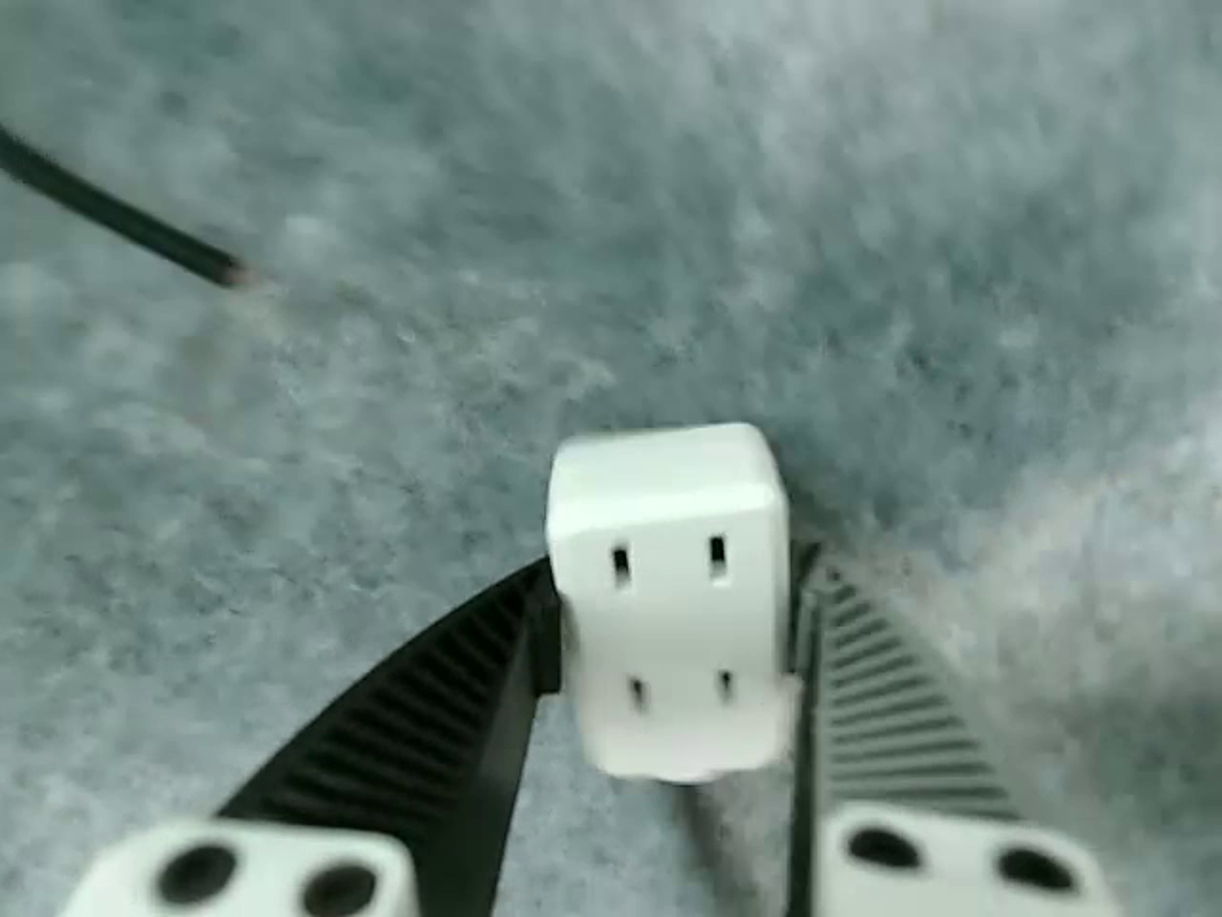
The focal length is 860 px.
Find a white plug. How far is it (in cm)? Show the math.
Location: (669, 520)
Edges: (565, 616), (788, 596)
Apparent size = sqrt((788 - 565)^2 + (616 - 596)^2) = 224 px
True size: about 2.9 cm
Depth = focal length * true size / apparent size = 860 * 2.9 / 224 = 11.1 cm
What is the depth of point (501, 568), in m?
0.127
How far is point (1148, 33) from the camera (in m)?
0.094
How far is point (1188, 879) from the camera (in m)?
0.153
